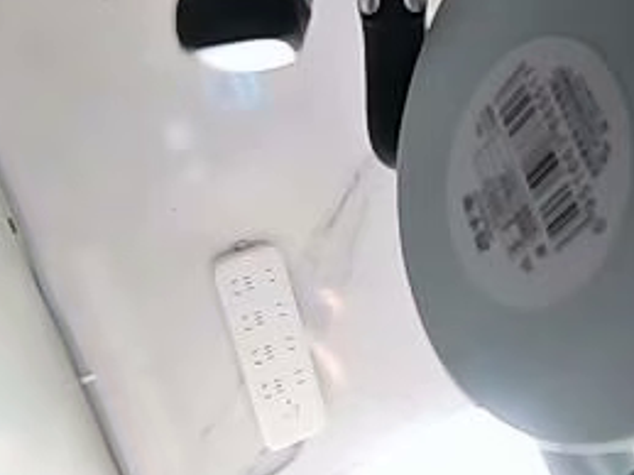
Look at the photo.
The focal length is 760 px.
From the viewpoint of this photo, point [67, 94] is 0.750 m away.
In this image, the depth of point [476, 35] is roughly 0.111 m.
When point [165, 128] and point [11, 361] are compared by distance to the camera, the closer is point [11, 361].
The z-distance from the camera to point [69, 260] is 0.777 m.
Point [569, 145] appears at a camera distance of 0.092 m.
